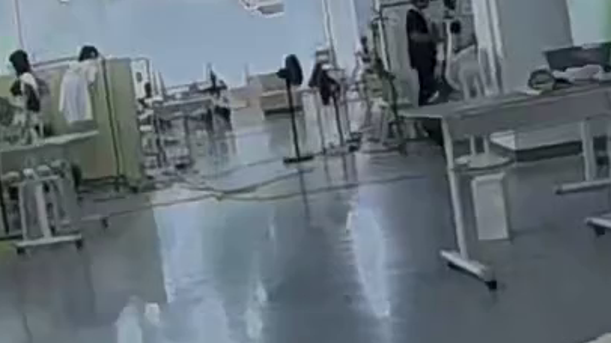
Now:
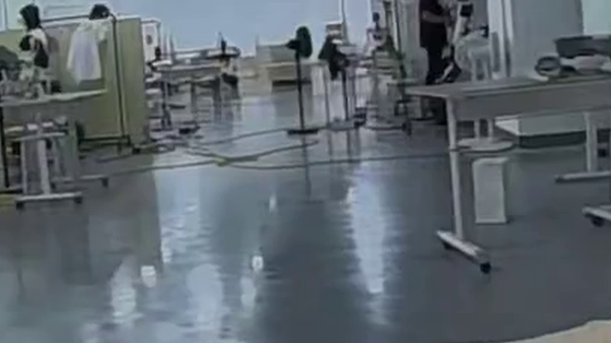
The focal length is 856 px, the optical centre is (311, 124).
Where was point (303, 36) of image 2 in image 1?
[292, 64]
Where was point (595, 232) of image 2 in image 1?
[598, 241]
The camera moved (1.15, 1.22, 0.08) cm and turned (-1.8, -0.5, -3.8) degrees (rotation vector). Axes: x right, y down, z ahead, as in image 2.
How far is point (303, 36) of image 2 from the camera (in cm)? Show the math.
In image 1: (292, 64)
Lens distortion: small
With the camera's turn undone = (292, 64) rotated by (1.8, 0.5, 3.8) degrees = (304, 36)
Shift in x = 304 - 303 = 1 px, too small to triangulate
Estimated depth ~ 717.5 cm
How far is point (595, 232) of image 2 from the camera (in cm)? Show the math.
In image 1: (598, 241)
Lens distortion: too large to triangulate
Estimated depth ~ 376.7 cm
